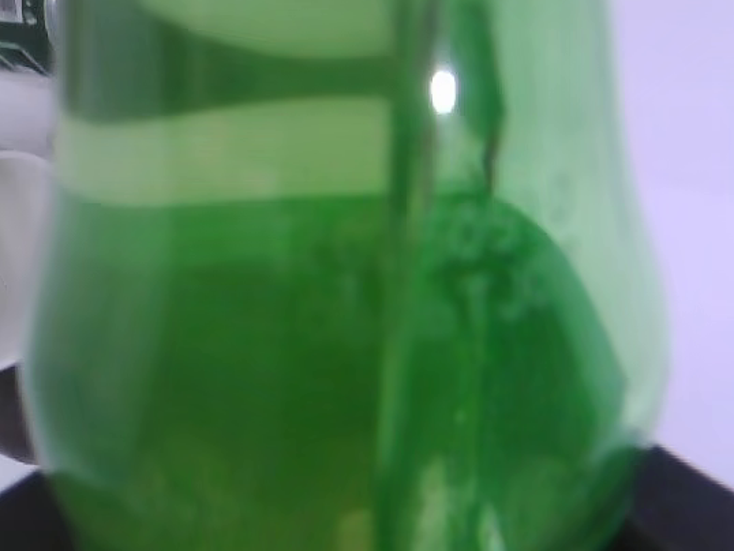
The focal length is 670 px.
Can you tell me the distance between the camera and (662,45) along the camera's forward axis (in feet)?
1.07

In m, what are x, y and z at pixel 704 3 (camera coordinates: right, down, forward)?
(0.161, -0.130, 0.317)

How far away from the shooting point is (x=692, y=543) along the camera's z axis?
0.06 meters

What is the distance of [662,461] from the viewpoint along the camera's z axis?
7.9 centimetres

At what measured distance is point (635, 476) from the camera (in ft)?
0.25

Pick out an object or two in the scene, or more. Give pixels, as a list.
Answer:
- green bottle (337,296)

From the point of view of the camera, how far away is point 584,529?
0.07 meters

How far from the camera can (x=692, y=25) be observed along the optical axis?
0.32m

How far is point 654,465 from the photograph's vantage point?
79mm

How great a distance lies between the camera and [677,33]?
12.77 inches

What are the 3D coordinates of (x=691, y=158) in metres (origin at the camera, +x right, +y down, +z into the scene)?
(0.166, -0.060, 0.344)
